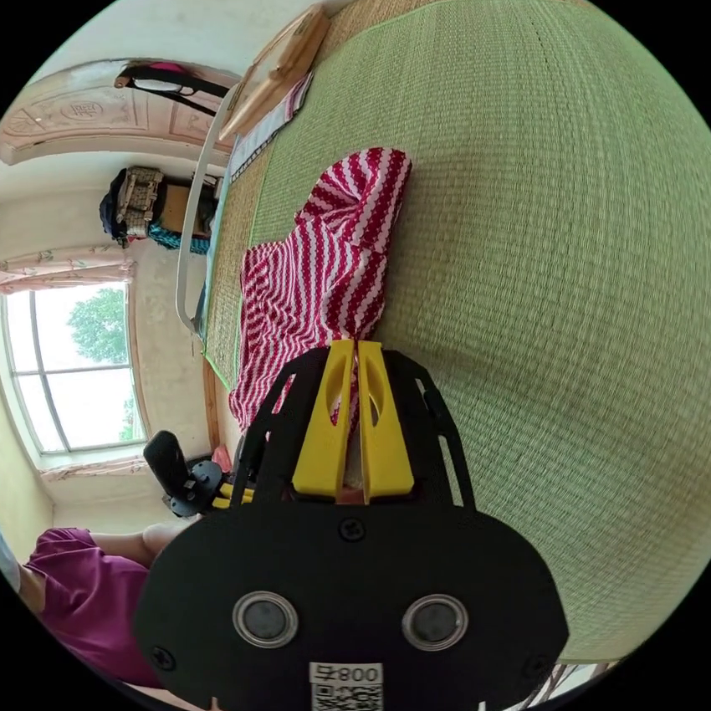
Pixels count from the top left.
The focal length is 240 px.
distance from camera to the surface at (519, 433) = 5.0 in.
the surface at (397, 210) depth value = 5.9 in.
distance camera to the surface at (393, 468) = 2.6 in.
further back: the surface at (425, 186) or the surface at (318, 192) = The surface at (318, 192).
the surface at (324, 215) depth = 7.3 in.
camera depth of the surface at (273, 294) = 11.2 in.
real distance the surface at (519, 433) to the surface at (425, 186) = 7.5 in.
